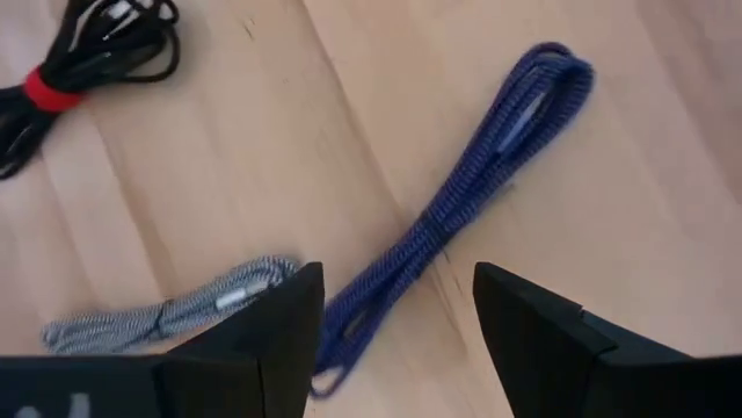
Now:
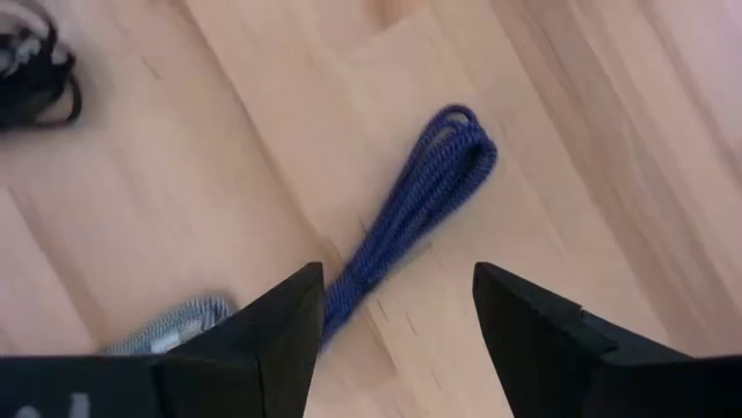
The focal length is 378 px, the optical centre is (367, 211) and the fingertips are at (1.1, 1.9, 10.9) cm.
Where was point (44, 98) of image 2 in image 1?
[147, 52]
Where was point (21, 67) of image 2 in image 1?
[131, 23]
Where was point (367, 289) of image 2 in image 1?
[443, 242]
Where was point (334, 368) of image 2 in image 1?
[399, 345]
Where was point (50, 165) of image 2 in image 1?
[144, 119]
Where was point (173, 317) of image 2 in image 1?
[238, 275]
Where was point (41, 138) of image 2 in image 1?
[138, 92]
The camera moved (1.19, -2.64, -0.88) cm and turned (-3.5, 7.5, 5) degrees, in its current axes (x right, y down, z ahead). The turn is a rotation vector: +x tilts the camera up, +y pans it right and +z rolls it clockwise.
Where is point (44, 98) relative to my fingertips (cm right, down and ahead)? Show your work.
In image 1: (147, 52)
Lens distortion: small
Corrected for the turn = (147, 52) rotated by (3.5, -7.5, -5) degrees = (51, 32)
Shift in y = 32 - 98 = -66 px
Pixels from centre = 32 - 211 = -179 px
Depth = (focal length * move down - pixels from centre * move ahead) / shift = (378 * (-2.64) - (-179) * (-0.88)) / (-66) = (-997.92 - 157.52) / (-66) = -1155.44 / (-66) = 17.5 cm
Right of the camera ≈ -15.1 cm
Down from the camera ≈ -5.3 cm
Offset = (right, down, depth) - fingertips = (-15.1, -5.3, 17.5) - (1.1, 1.9, 10.9) = (-16.2, -7.2, 6.6) cm
Between the fingers? no
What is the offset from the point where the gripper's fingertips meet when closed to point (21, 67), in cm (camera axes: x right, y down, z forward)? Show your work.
In image 1: (131, 23)
Lens distortion: small
Corrected for the turn = (131, 23) rotated by (3.5, -7.5, -5) degrees = (26, -1)
Shift in y = -1 - 67 = -68 px
Pixels from centre = -1 - 211 = -212 px
Depth = (focal length * move down - pixels from centre * move ahead) / shift = (378 * (-2.64) - (-212) * (-0.88)) / (-68) = (-997.92 - 186.56) / (-68) = -1184.48 / (-68) = 17.4 cm
Right of the camera ≈ -16.1 cm
Down from the camera ≈ -6.7 cm
Offset = (right, down, depth) - fingertips = (-16.1, -6.7, 17.4) - (1.1, 1.9, 10.9) = (-17.2, -8.6, 6.5) cm
Between the fingers? no
